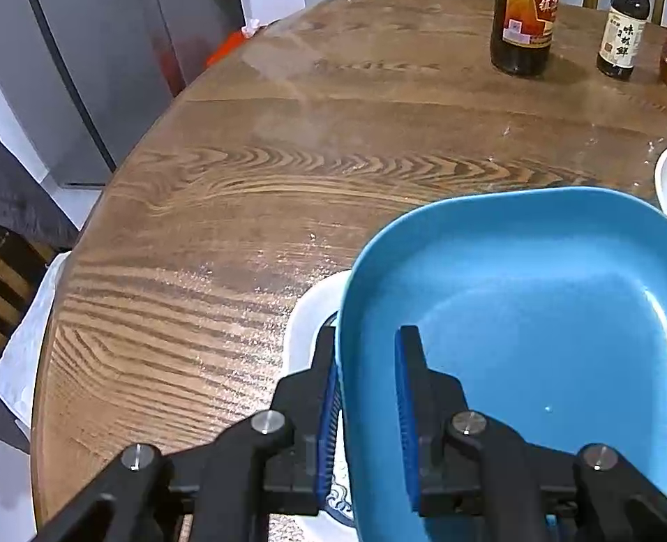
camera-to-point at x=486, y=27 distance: 43.9 cm
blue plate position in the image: x=541, y=327
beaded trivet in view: No
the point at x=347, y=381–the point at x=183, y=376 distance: 16.1 cm
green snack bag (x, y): Not in this picture
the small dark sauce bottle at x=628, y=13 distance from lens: 29.5 cm
